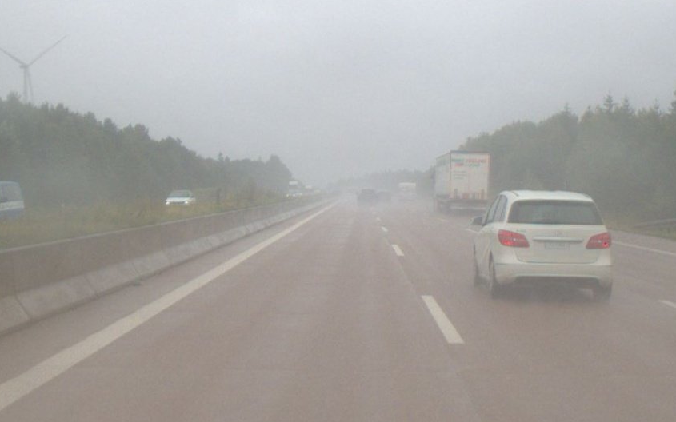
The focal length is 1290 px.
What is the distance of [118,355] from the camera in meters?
12.0

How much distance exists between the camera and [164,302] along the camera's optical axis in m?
17.6

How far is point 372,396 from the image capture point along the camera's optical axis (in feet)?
31.6

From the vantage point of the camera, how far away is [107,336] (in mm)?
13422

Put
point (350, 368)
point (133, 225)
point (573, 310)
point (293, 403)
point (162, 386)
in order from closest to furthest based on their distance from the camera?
point (293, 403), point (162, 386), point (350, 368), point (573, 310), point (133, 225)

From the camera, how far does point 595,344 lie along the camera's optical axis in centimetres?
1689

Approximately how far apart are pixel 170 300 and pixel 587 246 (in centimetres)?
570

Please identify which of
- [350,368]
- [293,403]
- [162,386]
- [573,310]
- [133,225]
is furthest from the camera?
[133,225]

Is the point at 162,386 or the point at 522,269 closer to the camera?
the point at 162,386

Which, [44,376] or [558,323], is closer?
[44,376]

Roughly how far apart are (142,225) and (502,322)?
27.3ft

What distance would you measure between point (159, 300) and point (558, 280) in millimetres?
5329

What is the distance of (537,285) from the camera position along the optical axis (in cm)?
1695

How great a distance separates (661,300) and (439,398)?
7.93 meters

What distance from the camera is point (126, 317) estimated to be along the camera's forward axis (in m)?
15.5

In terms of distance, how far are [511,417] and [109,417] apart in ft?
8.89

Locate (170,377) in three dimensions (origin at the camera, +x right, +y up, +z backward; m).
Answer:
(-1.36, -1.29, -10.62)

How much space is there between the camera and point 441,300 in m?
18.2

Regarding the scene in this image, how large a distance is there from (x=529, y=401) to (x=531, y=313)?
7.66 meters

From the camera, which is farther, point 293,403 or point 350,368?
point 350,368

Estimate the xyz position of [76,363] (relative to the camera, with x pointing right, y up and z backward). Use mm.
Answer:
(-2281, -1264, -11386)

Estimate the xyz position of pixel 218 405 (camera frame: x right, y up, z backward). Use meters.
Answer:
(-0.86, -1.33, -9.30)

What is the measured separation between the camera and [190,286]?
800 inches
